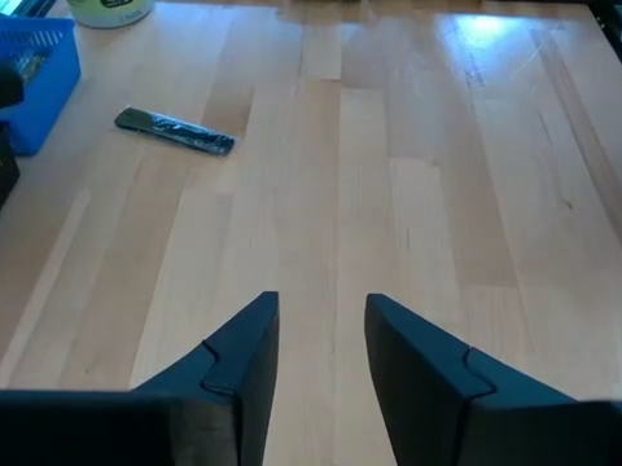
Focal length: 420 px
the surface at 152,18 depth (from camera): 0.524 m
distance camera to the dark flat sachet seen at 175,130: 0.408 m
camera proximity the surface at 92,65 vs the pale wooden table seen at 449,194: The pale wooden table seen at 449,194
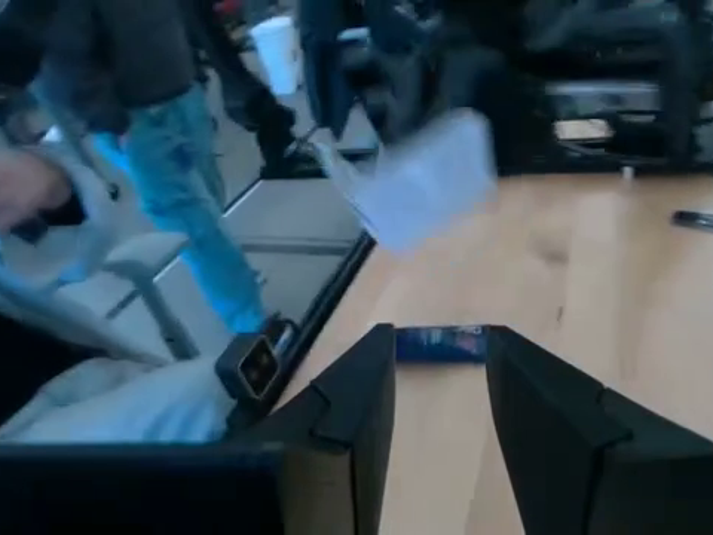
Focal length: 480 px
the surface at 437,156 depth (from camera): 0.203 m
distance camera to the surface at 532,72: 0.190 m
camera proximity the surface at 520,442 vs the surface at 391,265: The surface at 520,442
